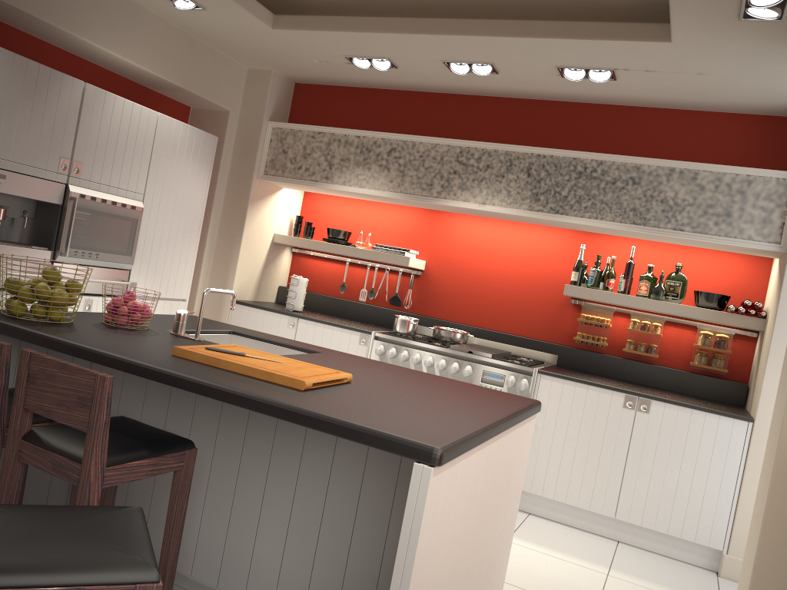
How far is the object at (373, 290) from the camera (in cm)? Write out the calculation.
Edges: (376, 265), (373, 298)
Real size ≈ 30.5 cm
Size in the image = sqrt((376 - 373)^2 + (298 - 265)^2) = 33 px
Focal length ≈ 680 px
Distance = focal length * real size / size in the image = 680 * 30.5 / 33 = 628.5 cm
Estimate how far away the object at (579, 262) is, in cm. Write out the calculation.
Edges: (585, 245), (572, 285)
Real size ≈ 32.5 cm
Size in the image = sqrt((585 - 572)^2 + (285 - 245)^2) = 42 px
Distance = focal length * real size / size in the image = 680 * 32.5 / 42 = 526.2 cm
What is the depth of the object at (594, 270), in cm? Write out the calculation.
Edges: (598, 254), (591, 288)
Real size ≈ 26.0 cm
Size in the image = sqrt((598 - 591)^2 + (288 - 254)^2) = 35 px
Distance = focal length * real size / size in the image = 680 * 26.0 / 35 = 505.1 cm
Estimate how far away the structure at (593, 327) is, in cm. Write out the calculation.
Edges: (598, 304), (589, 345)
Real size ≈ 32.6 cm
Size in the image = sqrt((598 - 589)^2 + (345 - 304)^2) = 42 px
Distance = focal length * real size / size in the image = 680 * 32.6 / 42 = 527.8 cm
